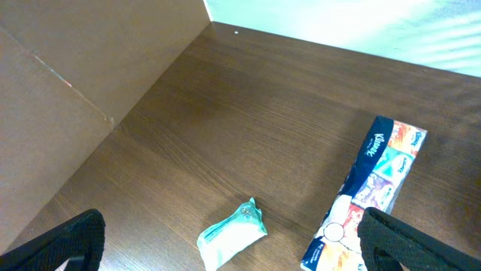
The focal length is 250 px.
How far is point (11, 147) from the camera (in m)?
0.440
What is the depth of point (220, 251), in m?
0.370
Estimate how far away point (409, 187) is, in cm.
38.4
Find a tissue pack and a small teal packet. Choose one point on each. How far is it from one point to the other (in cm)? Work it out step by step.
Tissue pack: pixel (376, 188), depth ≈ 33.8 cm
Small teal packet: pixel (233, 233), depth ≈ 37.2 cm
Difference across the image ≈ 21.4 cm
Depth difference = 37.2 - 33.8 = 3.4 cm
Distance = sqrt(difference across the image^2 + depth difference^2) = sqrt(21.4^2 + 3.4^2) = 21.7 cm
